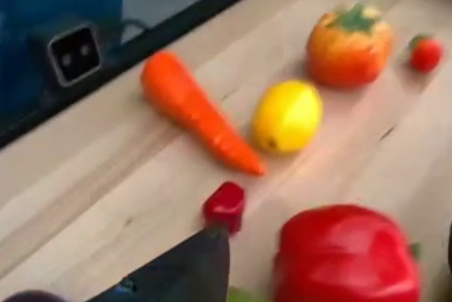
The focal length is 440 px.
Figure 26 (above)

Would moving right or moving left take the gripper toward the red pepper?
right

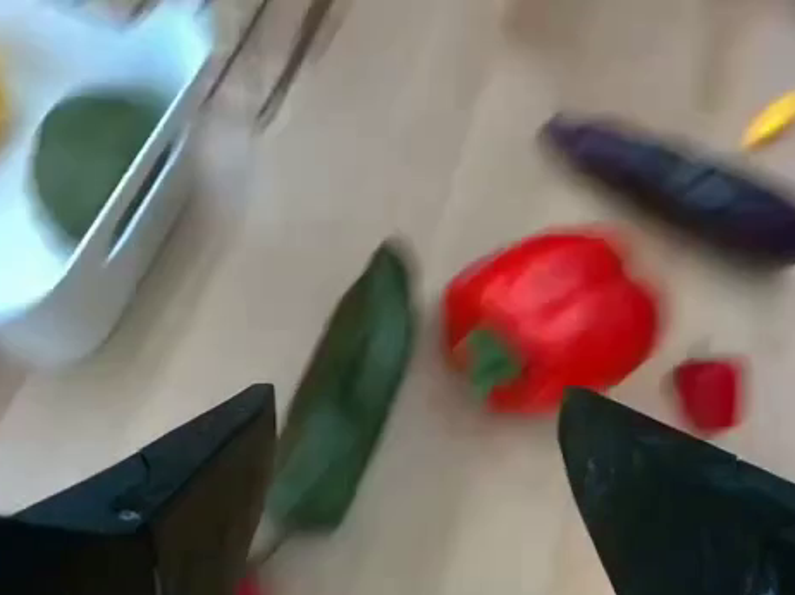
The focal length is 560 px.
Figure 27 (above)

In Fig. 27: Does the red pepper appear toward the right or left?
right

